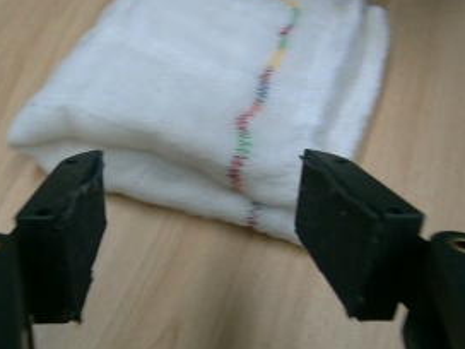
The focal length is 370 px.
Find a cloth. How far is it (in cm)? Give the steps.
Position in the image: (219, 76)
Opposite edges: (76, 48), (363, 127)
Size in the image = sqrt((363 - 76)**2 + (127 - 48)**2) = 298 px
True size ~ 13.4 cm
Depth = focal length * true size / size in the image = 370 * 13.4 / 298 = 16.6 cm
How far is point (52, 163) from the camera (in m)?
0.165
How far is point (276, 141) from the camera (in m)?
0.145
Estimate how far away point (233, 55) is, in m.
0.167
